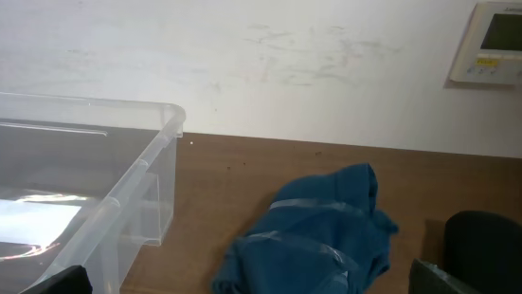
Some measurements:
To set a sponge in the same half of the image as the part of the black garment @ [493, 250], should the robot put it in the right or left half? right
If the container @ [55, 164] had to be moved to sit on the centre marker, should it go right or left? right
